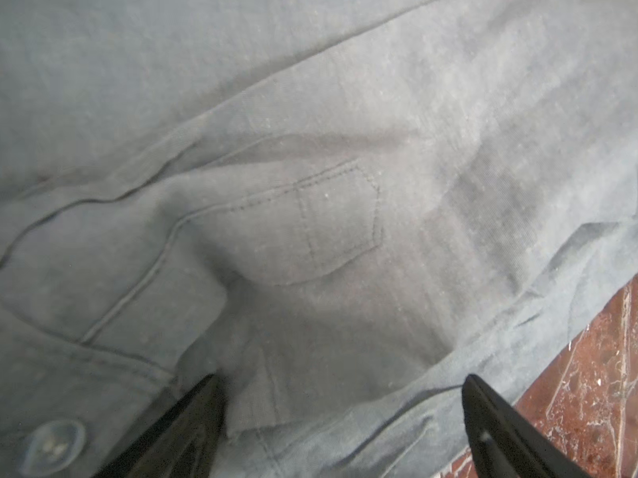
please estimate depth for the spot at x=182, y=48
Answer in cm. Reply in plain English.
The spot at x=182, y=48 is at a depth of 9 cm.
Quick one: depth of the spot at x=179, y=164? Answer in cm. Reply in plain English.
From the viewpoint of this photo, the spot at x=179, y=164 is 9 cm away.
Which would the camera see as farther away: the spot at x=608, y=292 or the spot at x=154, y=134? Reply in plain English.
Looking at the spot at x=608, y=292 and the spot at x=154, y=134, the one further back is the spot at x=608, y=292.
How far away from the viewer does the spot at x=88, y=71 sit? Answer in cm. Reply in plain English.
Looking through the camera, the spot at x=88, y=71 is about 9 cm away.
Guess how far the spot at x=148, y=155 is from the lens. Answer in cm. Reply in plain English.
In camera coordinates, the spot at x=148, y=155 has a depth of 9 cm.
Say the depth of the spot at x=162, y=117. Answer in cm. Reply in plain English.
The camera depth at the spot at x=162, y=117 is 9 cm.
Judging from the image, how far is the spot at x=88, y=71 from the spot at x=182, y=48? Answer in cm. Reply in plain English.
Going straight from the spot at x=88, y=71 to the spot at x=182, y=48 covers 3 cm.
